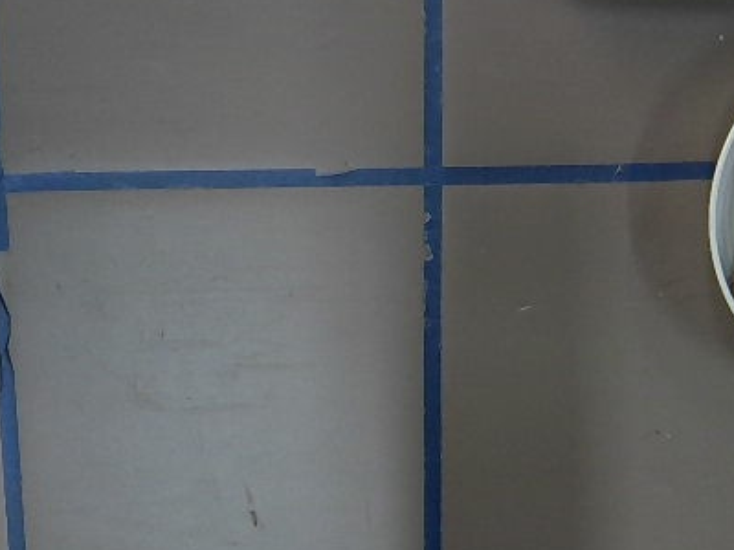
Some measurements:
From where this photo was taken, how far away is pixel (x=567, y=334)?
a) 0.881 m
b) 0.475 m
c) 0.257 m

b) 0.475 m

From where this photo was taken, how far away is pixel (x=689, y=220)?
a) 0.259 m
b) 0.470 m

b) 0.470 m

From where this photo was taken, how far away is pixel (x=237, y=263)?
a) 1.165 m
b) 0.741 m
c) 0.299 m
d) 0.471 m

d) 0.471 m

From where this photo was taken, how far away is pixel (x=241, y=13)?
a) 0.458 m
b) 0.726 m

a) 0.458 m

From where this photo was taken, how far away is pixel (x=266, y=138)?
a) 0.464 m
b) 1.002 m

a) 0.464 m

